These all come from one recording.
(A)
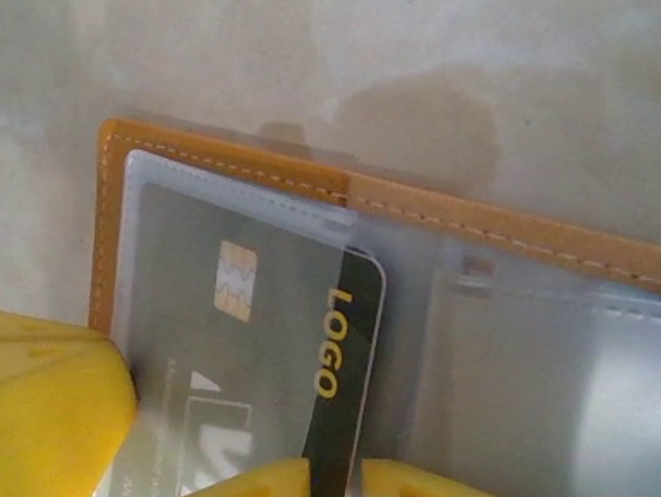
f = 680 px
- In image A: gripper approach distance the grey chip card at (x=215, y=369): 2.4 centimeters
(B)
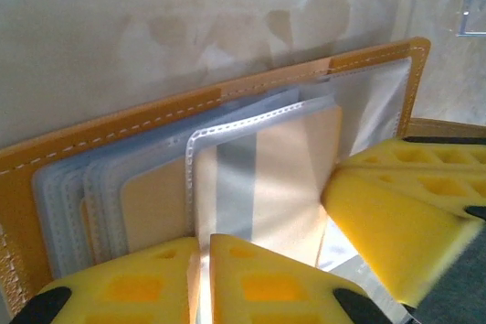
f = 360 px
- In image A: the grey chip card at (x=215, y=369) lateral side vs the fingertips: Left
